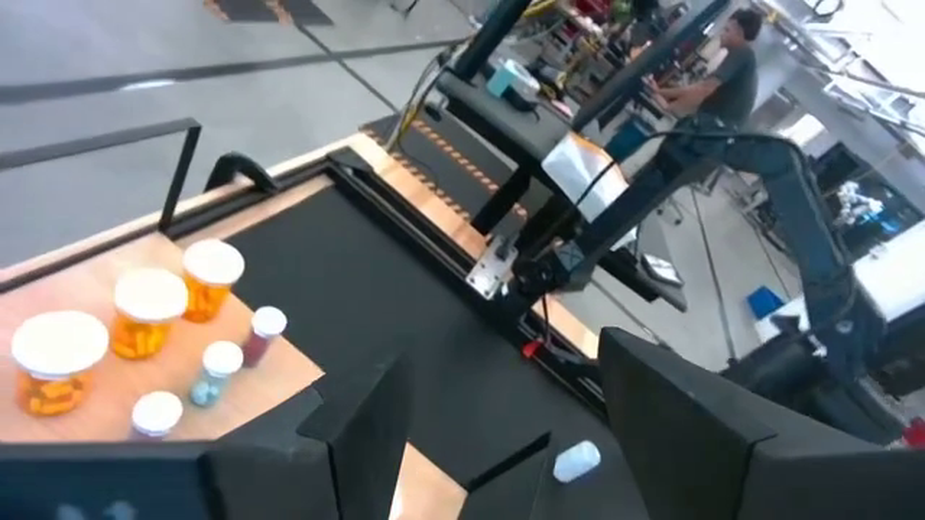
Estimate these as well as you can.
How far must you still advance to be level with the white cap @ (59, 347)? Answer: around 15.4 cm
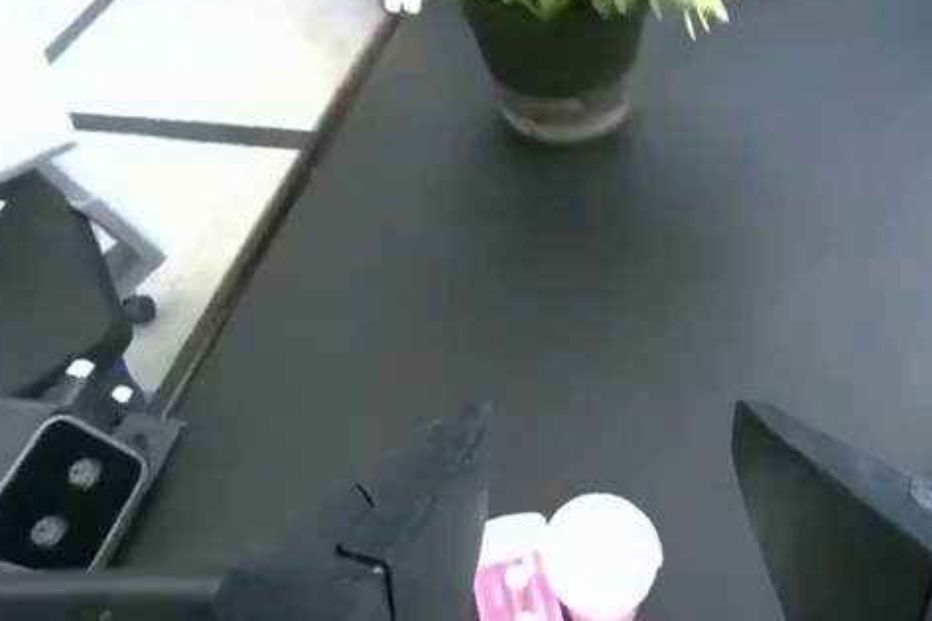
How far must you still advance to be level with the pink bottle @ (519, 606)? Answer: around 4.6 cm
